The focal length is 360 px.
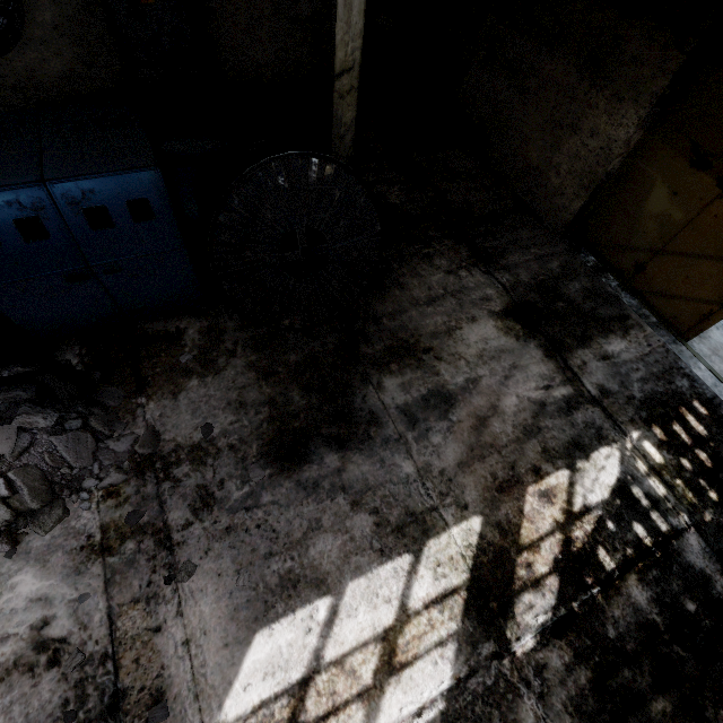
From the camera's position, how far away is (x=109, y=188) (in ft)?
12.4

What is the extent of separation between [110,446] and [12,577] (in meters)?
1.34

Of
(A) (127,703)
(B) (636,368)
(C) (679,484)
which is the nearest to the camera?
(A) (127,703)

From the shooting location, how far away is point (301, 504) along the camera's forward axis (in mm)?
3984

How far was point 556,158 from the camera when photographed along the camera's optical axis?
6508mm

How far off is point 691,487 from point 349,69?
7915 mm

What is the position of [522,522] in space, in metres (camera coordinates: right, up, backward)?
(1.84, -1.84, -4.13)

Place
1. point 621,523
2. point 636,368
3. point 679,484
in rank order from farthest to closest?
1. point 636,368
2. point 679,484
3. point 621,523

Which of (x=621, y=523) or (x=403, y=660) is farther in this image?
(x=621, y=523)

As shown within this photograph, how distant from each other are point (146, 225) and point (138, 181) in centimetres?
45

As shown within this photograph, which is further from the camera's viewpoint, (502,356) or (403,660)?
(502,356)

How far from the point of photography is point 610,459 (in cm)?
465

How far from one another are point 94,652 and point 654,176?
354 inches

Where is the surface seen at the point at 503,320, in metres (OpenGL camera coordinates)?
(2.23, 0.65, -5.68)

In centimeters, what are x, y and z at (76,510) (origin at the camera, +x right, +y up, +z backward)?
(-294, -153, -373)

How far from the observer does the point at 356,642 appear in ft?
11.2

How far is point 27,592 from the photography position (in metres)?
3.35

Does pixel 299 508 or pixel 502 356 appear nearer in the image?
pixel 299 508

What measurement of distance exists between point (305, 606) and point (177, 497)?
174 centimetres

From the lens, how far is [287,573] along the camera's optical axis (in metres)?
3.64

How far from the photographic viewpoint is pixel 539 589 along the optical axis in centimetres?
380

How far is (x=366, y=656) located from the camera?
3.36 m

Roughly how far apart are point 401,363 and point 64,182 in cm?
422
